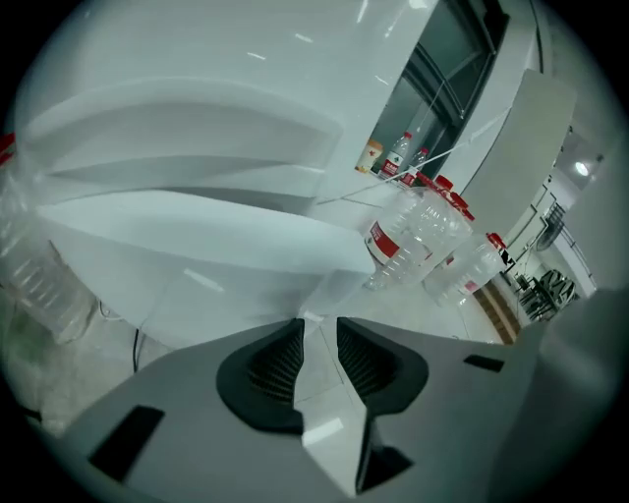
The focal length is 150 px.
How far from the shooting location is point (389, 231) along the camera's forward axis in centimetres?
49.0

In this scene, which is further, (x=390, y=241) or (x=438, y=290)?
(x=438, y=290)

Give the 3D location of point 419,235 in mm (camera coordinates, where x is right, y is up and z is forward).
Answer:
(348, 48, 445)

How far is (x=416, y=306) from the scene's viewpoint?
65.2 centimetres

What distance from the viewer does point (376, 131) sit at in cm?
75.1

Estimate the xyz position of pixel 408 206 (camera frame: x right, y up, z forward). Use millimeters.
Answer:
(308, 143, 442)

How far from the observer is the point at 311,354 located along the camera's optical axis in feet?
1.217

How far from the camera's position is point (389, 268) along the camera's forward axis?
547 mm

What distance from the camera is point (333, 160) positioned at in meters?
0.106

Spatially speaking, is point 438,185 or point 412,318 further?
point 412,318

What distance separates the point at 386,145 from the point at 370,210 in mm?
683

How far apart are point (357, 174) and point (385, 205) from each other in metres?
0.179

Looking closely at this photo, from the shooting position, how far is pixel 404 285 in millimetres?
740

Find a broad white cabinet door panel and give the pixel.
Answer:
(198, 237)

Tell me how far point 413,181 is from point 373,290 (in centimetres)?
53.9

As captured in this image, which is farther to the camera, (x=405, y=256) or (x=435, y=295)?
(x=435, y=295)

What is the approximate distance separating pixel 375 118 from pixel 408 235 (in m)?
0.453

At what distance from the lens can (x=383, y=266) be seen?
539mm
